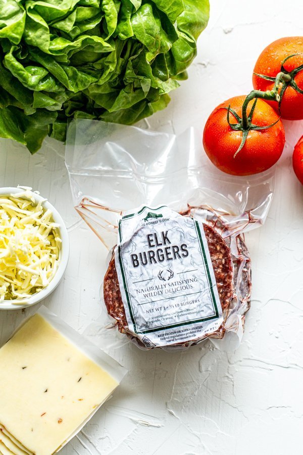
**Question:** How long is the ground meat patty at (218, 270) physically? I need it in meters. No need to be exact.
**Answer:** 0.11 m.

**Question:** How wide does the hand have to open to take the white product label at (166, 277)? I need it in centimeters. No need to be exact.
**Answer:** 8 cm.

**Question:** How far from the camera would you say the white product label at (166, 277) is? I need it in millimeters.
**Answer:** 595 mm.

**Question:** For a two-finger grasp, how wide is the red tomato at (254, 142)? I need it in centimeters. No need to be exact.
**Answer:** 7 cm.

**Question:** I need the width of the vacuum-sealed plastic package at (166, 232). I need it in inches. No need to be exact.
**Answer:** 6 in.

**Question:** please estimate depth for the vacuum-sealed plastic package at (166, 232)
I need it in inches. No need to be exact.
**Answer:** 24 in.

